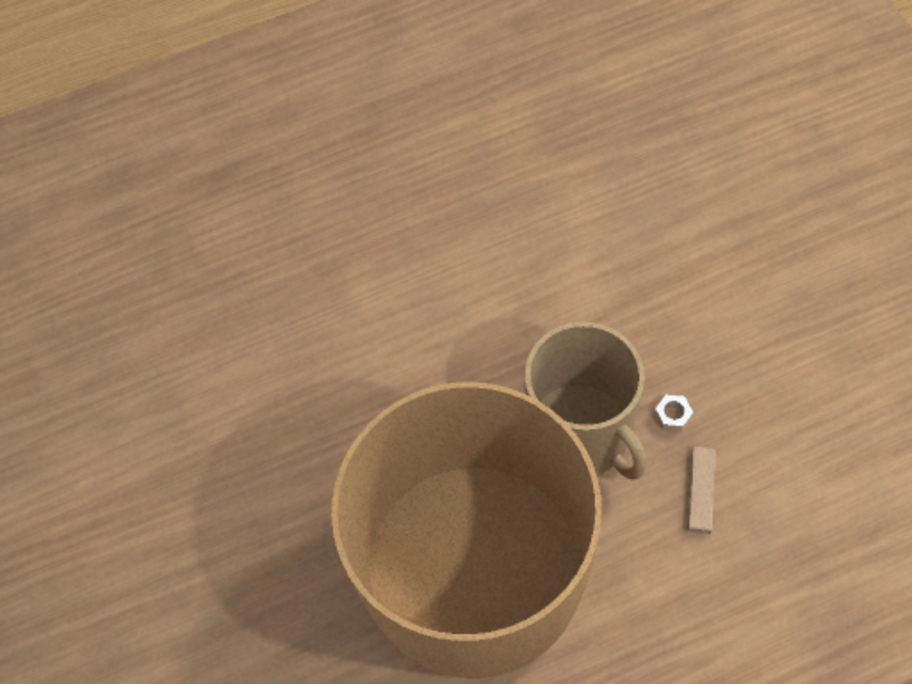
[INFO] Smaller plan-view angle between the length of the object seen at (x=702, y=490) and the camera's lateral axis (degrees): 82 degrees
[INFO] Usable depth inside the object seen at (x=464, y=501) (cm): 14.8 cm
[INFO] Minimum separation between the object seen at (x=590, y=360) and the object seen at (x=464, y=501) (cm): 1.0 cm
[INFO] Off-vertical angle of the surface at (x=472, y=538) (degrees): 90 degrees
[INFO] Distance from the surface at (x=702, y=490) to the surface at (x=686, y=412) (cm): 6.6 cm
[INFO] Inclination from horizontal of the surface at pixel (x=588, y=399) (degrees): 0 degrees
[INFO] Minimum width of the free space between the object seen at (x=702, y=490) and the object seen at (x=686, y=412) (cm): 1.8 cm
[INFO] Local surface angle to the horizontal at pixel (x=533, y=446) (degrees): 88 degrees
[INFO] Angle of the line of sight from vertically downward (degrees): 26 degrees
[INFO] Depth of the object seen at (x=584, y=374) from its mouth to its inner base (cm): 10.4 cm
